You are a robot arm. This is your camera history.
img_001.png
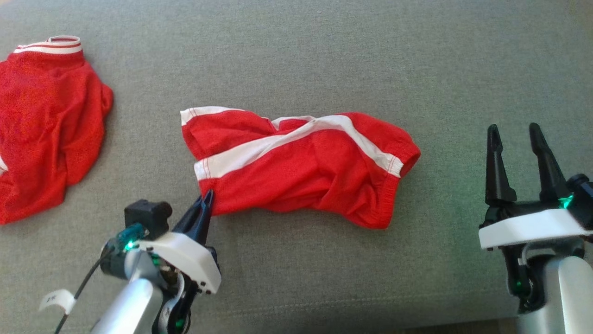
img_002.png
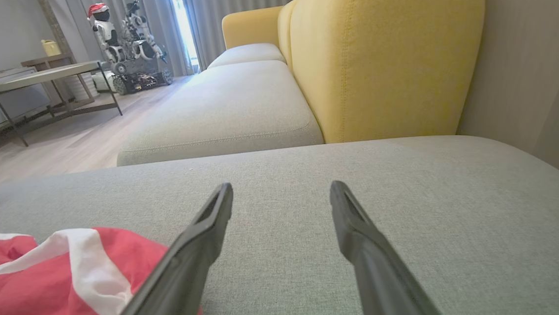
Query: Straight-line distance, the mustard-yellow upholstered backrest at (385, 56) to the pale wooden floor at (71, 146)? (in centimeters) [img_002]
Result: About 201.1 centimetres, straight-line.
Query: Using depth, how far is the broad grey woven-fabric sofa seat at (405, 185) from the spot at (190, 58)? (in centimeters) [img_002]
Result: I'd say 386.6 centimetres.
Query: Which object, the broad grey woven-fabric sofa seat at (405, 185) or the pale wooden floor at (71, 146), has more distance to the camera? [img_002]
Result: Farther: the pale wooden floor
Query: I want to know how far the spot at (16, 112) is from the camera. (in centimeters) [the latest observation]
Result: Estimated at 197.2 centimetres.
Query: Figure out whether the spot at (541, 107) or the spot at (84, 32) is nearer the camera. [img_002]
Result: Going with the spot at (541, 107).
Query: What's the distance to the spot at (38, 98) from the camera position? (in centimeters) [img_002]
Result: 220.2 centimetres from the camera.
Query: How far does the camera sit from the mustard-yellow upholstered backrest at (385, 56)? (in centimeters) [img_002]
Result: It's roughly 48.9 centimetres from the lens.
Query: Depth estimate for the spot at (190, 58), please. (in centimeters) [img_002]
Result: Its depth is about 357.2 centimetres.
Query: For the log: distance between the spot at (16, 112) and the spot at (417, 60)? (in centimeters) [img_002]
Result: 292.8 centimetres or so.
